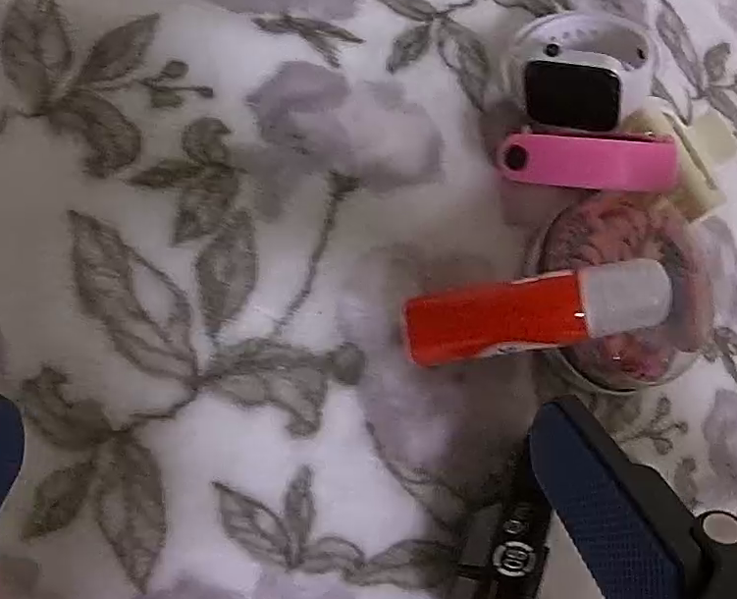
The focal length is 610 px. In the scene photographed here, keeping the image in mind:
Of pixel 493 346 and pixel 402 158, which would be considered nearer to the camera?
pixel 493 346

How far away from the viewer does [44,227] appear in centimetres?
15.7

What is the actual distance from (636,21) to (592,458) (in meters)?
0.245

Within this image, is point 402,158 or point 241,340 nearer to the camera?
point 241,340

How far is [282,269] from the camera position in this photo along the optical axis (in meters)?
0.176

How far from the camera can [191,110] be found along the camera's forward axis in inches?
7.04

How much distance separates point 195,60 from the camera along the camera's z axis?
183 mm

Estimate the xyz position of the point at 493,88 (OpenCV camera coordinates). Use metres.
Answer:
(0.049, -0.078, 0.216)

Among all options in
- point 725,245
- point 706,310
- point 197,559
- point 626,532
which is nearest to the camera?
point 626,532

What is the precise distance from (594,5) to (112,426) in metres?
0.266

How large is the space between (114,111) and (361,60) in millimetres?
88

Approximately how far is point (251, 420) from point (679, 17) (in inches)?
11.31

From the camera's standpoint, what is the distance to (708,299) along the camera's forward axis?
0.607 feet

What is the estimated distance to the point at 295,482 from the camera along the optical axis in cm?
16.3

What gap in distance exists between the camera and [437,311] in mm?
165

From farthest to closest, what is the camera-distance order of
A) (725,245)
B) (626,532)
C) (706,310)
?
(725,245), (706,310), (626,532)

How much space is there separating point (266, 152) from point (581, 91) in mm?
110

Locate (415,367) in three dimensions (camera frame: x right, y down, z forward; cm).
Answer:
(1.4, 2.1, 18.1)

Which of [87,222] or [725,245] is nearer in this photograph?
[87,222]

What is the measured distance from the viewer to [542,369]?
7.62 inches

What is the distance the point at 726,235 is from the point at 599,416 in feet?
0.368

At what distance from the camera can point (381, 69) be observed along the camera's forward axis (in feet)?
0.667

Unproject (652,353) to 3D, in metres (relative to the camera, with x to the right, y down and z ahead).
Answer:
(0.092, 0.019, 0.179)
